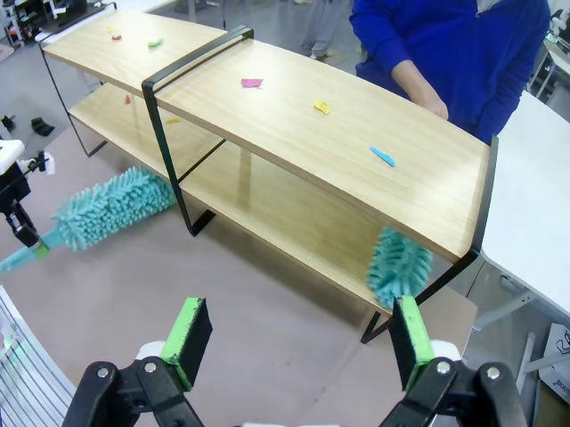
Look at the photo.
<question>the depth at the surface at 536,203? Tell me briefly.</question>
<answer>About 0.789 m.</answer>
<question>i need the depth for the surface at 427,321
Tell me briefly.</question>
<answer>0.577 m, roughly.</answer>
<question>Is the surface at 335,42 more in the foreground than the surface at 247,341? True or false?</question>
<answer>False</answer>
<question>How far does the camera sit from the surface at 93,53? Tell me briefly.</question>
<answer>Approximately 0.435 m.</answer>
<question>depth of the surface at 269,258
Tell me briefly.</question>
<answer>Roughly 0.632 m from the viewpoint.</answer>
<question>What's the z-distance of the surface at 243,363 from the camera? Tell me briefly.</question>
<answer>The depth is 0.517 m.</answer>
